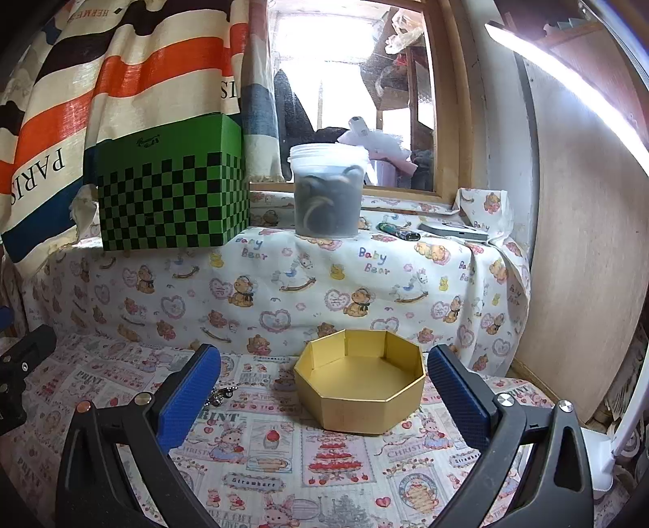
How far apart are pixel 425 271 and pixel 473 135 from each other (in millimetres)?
293

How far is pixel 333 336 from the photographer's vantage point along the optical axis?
277mm

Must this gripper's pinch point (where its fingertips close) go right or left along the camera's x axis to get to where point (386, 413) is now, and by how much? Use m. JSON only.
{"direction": "right", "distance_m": 0.047}

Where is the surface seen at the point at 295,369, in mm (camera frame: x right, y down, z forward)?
(-26, 87, 214)

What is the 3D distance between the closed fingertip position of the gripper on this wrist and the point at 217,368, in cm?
5.8

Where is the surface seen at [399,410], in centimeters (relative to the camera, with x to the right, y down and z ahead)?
(6.2, 11.4, 17.9)

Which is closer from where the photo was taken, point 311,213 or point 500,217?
point 311,213

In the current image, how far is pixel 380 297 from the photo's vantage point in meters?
0.281

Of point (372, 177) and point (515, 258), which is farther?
point (372, 177)

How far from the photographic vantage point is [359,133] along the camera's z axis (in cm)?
41.8

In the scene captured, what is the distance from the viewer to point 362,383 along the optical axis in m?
0.244

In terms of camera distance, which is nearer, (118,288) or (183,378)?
(183,378)

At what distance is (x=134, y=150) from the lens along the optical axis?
182 millimetres

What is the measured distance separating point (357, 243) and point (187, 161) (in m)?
0.196

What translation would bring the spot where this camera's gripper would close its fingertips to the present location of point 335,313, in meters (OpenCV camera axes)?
(0.011, 0.009, 0.155)

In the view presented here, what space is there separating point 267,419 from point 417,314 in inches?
8.17

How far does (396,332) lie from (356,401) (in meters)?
0.148

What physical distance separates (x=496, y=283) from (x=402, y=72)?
4.462ft

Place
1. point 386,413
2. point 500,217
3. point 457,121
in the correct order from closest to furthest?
point 386,413
point 500,217
point 457,121

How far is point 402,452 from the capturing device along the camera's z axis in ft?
0.517

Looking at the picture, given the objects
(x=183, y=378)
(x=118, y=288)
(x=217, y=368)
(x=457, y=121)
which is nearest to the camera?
(x=183, y=378)

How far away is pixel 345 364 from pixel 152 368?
9.36 inches

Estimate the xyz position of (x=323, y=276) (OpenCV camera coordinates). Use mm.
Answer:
(-1, 3, 270)

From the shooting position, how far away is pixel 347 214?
0.892 feet

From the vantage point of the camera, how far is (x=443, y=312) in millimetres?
288

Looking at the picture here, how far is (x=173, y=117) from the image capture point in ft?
0.869

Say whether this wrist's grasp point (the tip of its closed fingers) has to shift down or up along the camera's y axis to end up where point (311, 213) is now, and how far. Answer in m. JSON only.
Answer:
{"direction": "up", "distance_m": 0.103}
